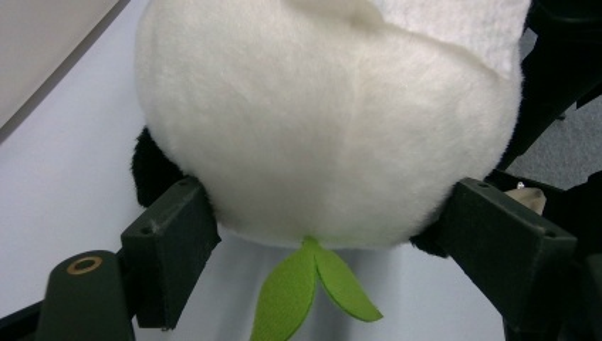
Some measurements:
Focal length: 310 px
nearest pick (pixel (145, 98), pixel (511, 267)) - Pixel (511, 267).
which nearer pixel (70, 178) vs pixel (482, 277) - Pixel (482, 277).
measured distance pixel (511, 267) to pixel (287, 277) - 4.9cm.
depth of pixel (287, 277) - 7.6cm.
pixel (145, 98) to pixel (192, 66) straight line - 2.0cm.
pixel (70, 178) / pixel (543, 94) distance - 45.7cm.
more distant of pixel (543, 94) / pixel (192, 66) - Pixel (543, 94).
